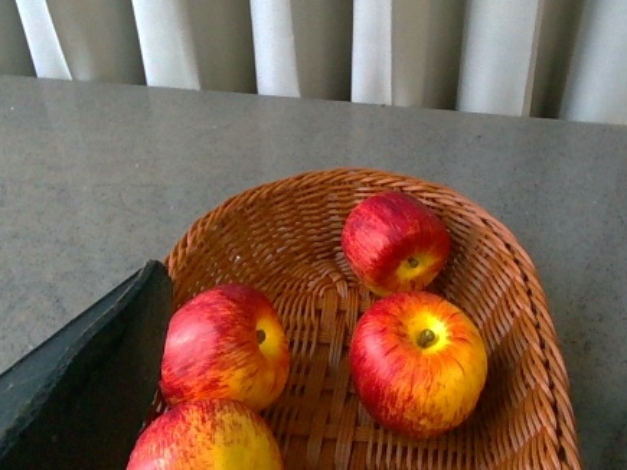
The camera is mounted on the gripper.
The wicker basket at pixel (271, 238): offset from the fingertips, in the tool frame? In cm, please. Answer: left 6.4 centimeters, then down 19.6 centimeters, then forward 26.7 centimeters
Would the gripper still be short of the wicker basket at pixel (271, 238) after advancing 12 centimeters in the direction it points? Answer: yes
